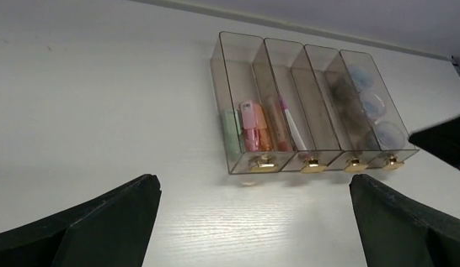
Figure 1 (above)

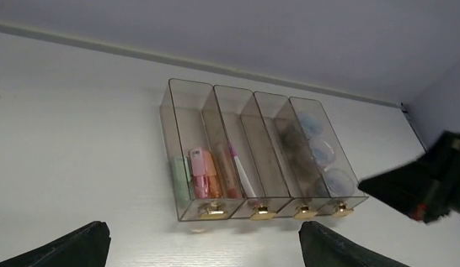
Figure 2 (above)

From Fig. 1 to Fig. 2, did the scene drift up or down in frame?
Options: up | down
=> down
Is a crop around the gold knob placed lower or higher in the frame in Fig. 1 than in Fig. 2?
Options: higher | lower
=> higher
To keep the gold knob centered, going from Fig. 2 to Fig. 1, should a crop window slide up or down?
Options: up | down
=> up
